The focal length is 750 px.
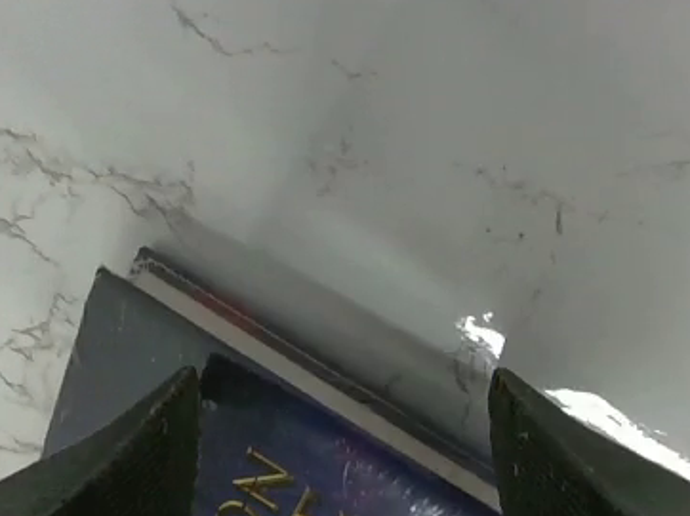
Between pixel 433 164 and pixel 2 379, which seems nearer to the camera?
pixel 433 164

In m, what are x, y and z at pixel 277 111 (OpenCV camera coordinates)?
(-0.013, -0.028, 0.145)

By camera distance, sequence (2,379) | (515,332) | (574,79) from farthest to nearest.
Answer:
1. (2,379)
2. (515,332)
3. (574,79)

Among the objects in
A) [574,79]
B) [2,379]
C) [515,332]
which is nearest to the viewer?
[574,79]

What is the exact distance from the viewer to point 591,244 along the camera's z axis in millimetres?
134

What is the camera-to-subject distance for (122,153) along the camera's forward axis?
0.161 metres

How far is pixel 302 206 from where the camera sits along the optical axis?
151mm

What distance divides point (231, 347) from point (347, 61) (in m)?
0.058

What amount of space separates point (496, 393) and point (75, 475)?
0.076 metres

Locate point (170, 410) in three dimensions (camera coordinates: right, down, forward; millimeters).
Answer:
(-29, 25, 122)

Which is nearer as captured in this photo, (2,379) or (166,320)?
(166,320)

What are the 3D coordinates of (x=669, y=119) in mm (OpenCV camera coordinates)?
(53, -23, 122)

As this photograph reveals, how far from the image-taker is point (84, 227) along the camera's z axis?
172mm

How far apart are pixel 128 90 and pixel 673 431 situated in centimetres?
12.8

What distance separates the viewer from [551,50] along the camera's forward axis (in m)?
0.124

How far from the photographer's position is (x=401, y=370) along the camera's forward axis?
6.20 inches

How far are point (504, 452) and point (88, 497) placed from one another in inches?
2.83

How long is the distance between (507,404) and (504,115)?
0.165 feet

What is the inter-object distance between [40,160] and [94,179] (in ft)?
0.046

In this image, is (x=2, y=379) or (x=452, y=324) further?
(x=2, y=379)

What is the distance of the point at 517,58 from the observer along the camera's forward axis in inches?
4.98

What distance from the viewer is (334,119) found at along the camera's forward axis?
0.465 ft

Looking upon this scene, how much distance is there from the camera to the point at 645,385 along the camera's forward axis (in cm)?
14.1
